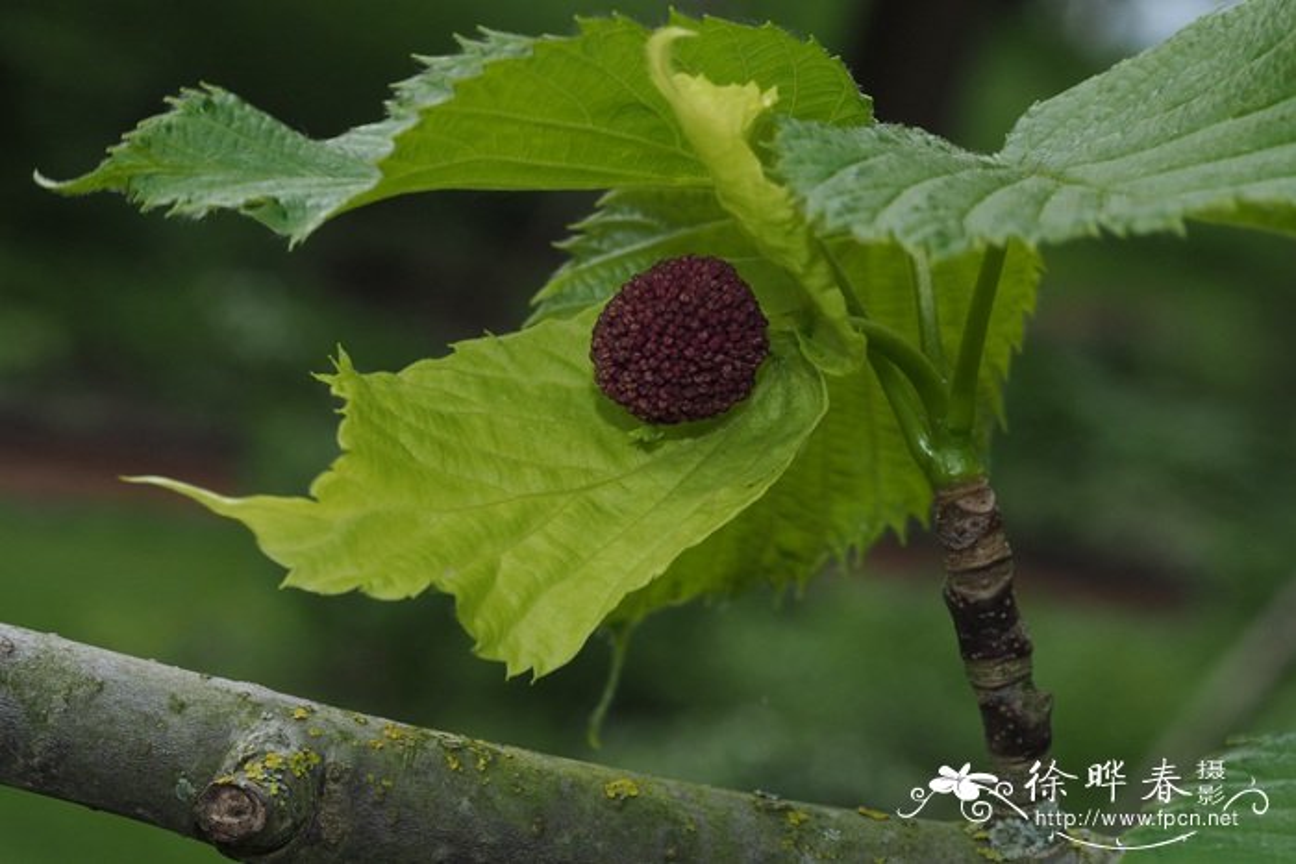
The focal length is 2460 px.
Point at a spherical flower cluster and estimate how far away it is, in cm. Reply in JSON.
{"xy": [680, 341], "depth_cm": 27.6}
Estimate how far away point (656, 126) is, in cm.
27.1
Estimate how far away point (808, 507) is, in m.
0.328
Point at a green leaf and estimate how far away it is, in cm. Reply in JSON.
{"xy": [465, 128], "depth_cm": 26.4}
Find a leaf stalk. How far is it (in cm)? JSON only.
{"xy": [974, 345], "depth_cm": 27.8}
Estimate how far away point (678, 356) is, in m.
0.279
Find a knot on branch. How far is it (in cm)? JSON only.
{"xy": [260, 794], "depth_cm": 24.3}
